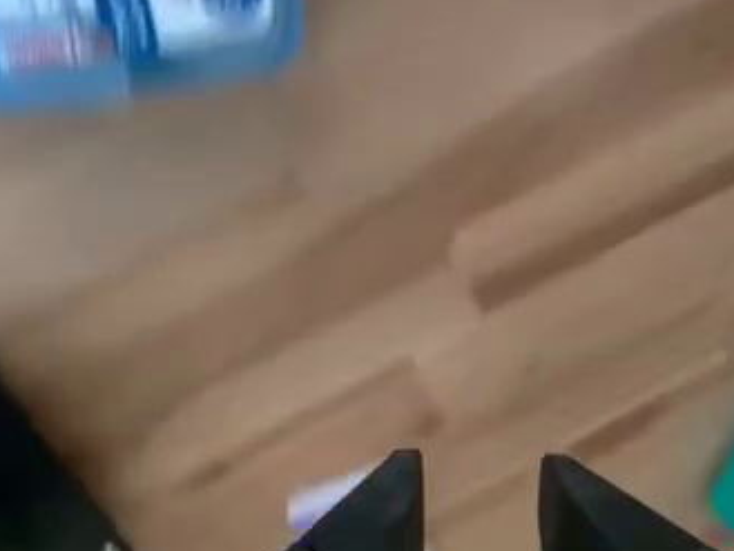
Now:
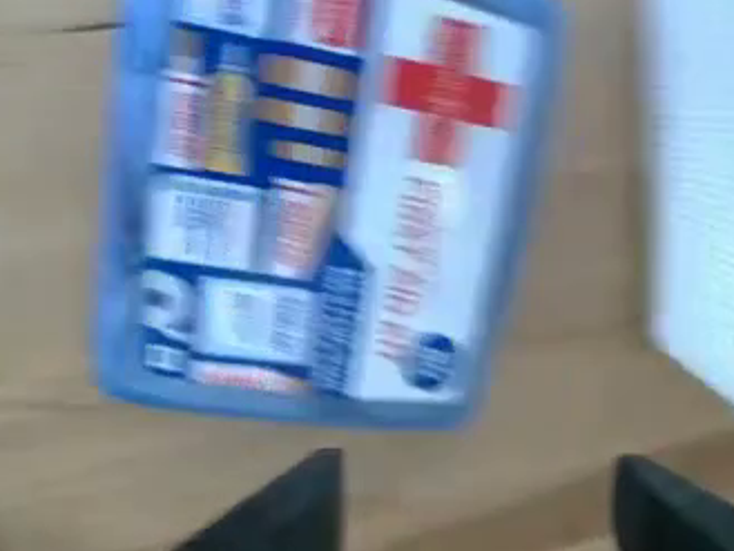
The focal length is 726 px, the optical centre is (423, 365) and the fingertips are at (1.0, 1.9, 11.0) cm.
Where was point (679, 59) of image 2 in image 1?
out of view
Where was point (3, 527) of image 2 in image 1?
out of view
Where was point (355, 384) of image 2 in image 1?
[163, 32]
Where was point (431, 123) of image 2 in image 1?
out of view
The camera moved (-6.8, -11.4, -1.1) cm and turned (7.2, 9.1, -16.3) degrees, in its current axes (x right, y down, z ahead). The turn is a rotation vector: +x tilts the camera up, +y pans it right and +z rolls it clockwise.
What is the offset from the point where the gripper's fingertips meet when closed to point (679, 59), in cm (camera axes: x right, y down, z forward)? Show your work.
Match in image 1: out of view, so can't triangulate
Estimated depth ≈ 25.9 cm
Right of the camera ≈ 9.2 cm
Down from the camera ≈ -11.1 cm
From the fingertips = (right, down, depth) - fingertips = (9.2, -11.1, 25.9) - (1.0, 1.9, 11.0) = (8.2, -13.0, 14.9) cm
Between the fingers? no
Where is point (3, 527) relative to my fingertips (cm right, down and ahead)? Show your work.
Match in image 1: out of view, so can't triangulate
Estimated depth ≈ 27.1 cm
Right of the camera ≈ -15.9 cm
Down from the camera ≈ 6.1 cm
From the fingertips = (right, down, depth) - fingertips = (-15.9, 6.1, 27.1) - (1.0, 1.9, 11.0) = (-16.9, 4.2, 16.1) cm
Between the fingers? no
